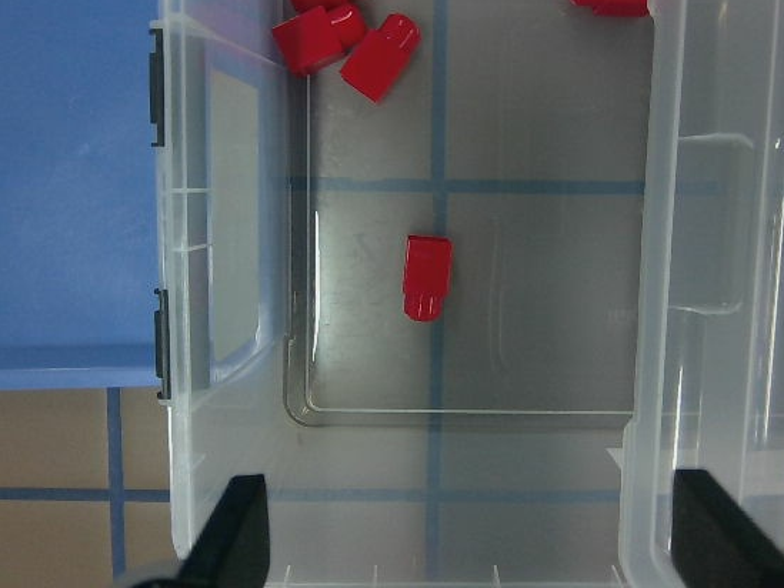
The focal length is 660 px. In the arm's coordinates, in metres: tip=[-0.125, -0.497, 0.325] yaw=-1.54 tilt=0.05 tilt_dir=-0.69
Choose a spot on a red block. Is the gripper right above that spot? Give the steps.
Red block: at (427, 267)
Spot straight below the gripper: (420, 301)
Offset right in the picture ≈ 0.005 m
Offset up in the picture ≈ 0.024 m
Picture right, in the arm's axes = (cos(yaw), sin(yaw)) = (cos(-1.54), sin(-1.54)) = (0.031, -1.000)
Picture up, in the arm's axes = (-sin(yaw), cos(yaw)) = (1.000, 0.031)
Move = offset right × picture right + offset up × picture up = 0.005 × (0.031, -1.000) + 0.024 × (1.000, 0.031) = (0.024, -0.004) m
Target = tip + move = (-0.125, -0.497) + (0.024, -0.004) = (-0.101, -0.501) m
Distance to move = √(0.024² + (-0.004)²) = 0.024 m
Lined up (within 0.02 m)? 0.024 ≥ 0.02, so no
